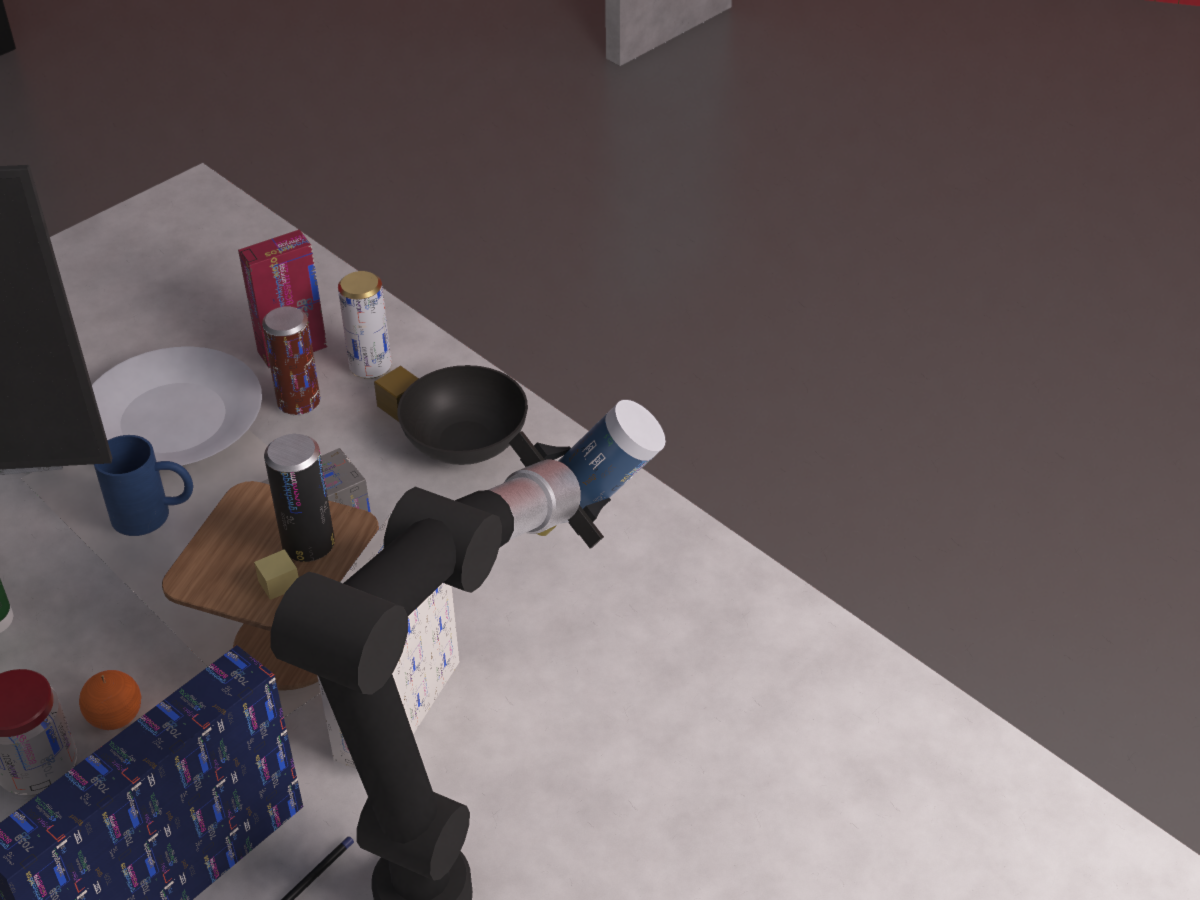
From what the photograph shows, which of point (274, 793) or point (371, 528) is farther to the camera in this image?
point (371, 528)

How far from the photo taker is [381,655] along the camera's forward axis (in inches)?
50.26

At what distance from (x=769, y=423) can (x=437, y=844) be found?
1721 millimetres

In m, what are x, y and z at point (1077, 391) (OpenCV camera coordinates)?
(0.875, -0.107, 3.174)

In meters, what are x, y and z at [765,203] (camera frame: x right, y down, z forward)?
(0.345, -0.513, 3.609)

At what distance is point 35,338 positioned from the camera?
5.711ft

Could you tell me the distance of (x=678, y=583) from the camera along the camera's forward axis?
190.7 centimetres

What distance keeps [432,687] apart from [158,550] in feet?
1.285

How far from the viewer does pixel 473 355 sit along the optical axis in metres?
2.191

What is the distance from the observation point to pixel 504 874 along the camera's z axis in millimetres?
1642

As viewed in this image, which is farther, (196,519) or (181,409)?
(181,409)

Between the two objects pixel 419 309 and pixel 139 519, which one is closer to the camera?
pixel 139 519

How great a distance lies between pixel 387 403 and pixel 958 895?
895 mm

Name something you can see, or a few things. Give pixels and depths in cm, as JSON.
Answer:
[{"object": "plate", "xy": [180, 401], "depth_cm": 212.6}, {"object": "mug", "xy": [137, 486], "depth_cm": 191.9}]

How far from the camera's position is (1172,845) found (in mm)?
1657

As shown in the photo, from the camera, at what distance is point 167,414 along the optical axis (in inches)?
83.03

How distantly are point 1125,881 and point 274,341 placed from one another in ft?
3.608

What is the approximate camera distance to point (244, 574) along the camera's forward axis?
5.658 feet
